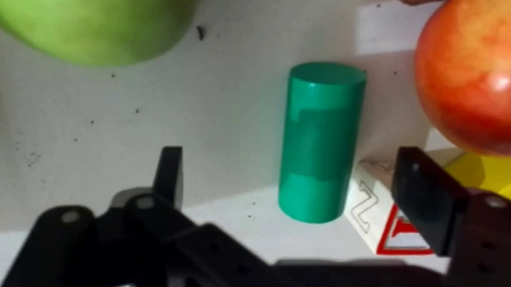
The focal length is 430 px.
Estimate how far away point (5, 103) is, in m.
0.163
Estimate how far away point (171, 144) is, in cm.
18.1
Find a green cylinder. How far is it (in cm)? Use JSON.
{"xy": [320, 144], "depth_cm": 16.6}
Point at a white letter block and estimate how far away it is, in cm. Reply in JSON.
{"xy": [366, 206], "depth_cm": 19.4}
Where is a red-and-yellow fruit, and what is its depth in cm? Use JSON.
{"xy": [503, 62], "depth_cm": 13.0}
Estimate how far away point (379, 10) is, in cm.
17.2
